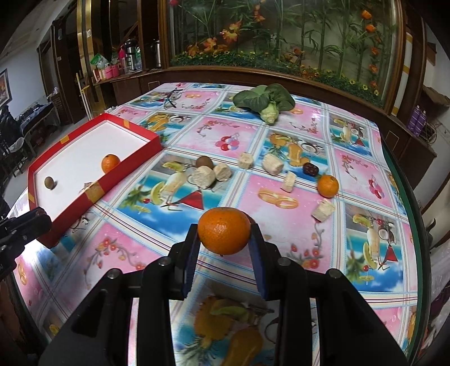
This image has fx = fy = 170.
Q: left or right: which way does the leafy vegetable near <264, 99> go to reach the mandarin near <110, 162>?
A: left
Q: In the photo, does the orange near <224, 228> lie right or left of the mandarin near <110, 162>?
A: right
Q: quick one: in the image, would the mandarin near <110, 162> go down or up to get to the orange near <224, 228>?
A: down
